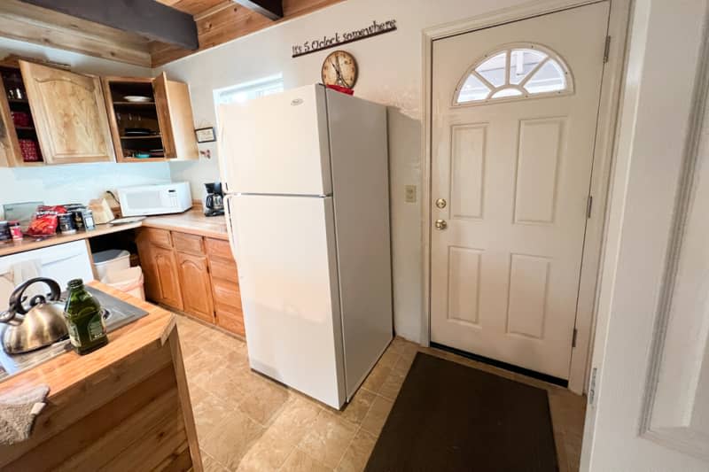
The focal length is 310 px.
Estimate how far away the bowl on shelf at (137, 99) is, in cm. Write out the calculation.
Edge pixels: (123, 98), (151, 98)
True size ≈ 25.5 cm
Size in the image = 151 - 123 = 28 px
Depth = focal length × true size / size in the image = 310 × 25.5 / 28 = 282.3 cm
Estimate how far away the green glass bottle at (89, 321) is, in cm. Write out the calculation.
Edge pixels: (76, 278), (91, 352)
True size ≈ 21.4 cm
Size in the image = √((91 - 76)² + (352 - 278)²) = 76 px
Depth = focal length × true size / size in the image = 310 × 21.4 / 76 = 87.3 cm
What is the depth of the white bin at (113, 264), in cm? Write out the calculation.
Edge pixels: (94, 265), (130, 256)
True size ≈ 32.6 cm
Size in the image = √((130 - 94)² + (265 - 256)²) = 37 px
Depth = focal length × true size / size in the image = 310 × 32.6 / 37 = 273.1 cm
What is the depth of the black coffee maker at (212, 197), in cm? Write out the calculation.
Edge pixels: (213, 182), (214, 216)
True size ≈ 32.1 cm
Size in the image = √((214 - 213)² + (216 - 182)²) = 34 px
Depth = focal length × true size / size in the image = 310 × 32.1 / 34 = 292.7 cm
